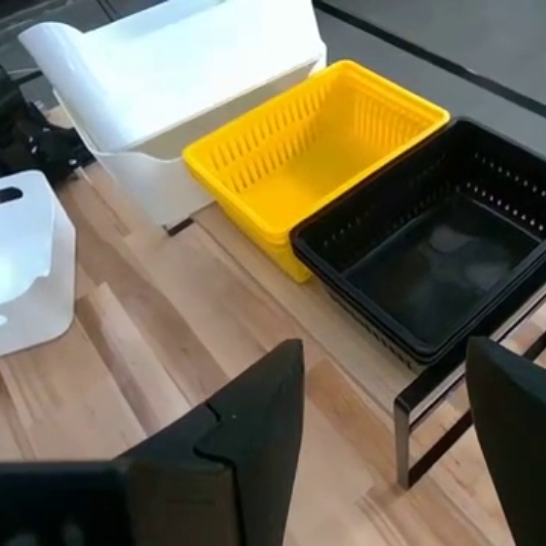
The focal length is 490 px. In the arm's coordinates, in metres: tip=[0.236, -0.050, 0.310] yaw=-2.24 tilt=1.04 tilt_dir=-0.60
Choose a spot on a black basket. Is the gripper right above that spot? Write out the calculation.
Black basket: pixel (457, 251)
Spot straight below the gripper: below the picture
Offset right in the picture ≈ 0.044 m
Offset up in the picture ≈ 0.166 m
Picture right, in the arm's axes = (cos(yaw), sin(yaw)) = (cos(-2.24), sin(-2.24)) = (-0.620, -0.784)
Picture up, in the arm's axes = (-sin(yaw), cos(yaw)) = (0.784, -0.620)
Move = offset right × picture right + offset up × picture up = 0.044 × (-0.620, -0.784) + 0.166 × (0.784, -0.620) = (0.103, -0.137) m
Goal = tip + move = (0.236, -0.050) + (0.103, -0.137) = (0.339, -0.187) m
Distance to move = √(0.103² + (-0.137)²) = 0.171 m
Lined up (within 0.02 m)? 0.171 ≥ 0.02, so no
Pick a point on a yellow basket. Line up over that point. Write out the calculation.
Yellow basket: pixel (313, 152)
Spot straight below the gripper: below the picture
Offset right in the picture ≈ -0.058 m
Offset up in the picture ≈ 0.276 m
Picture right, in the arm's axes = (cos(yaw), sin(yaw)) = (cos(-2.24), sin(-2.24)) = (-0.620, -0.784)
Picture up, in the arm's axes = (-sin(yaw), cos(yaw)) = (0.784, -0.620)
Move = offset right × picture right + offset up × picture up = -0.058 × (-0.620, -0.784) + 0.276 × (0.784, -0.620) = (0.252, -0.126) m
Goal = tip + move = (0.236, -0.050) + (0.252, -0.126) = (0.488, -0.176) m
Distance to move = √(0.252² + (-0.126)²) = 0.282 m
Already lined up (within 0.02 m)? 0.282 ≥ 0.02, so no
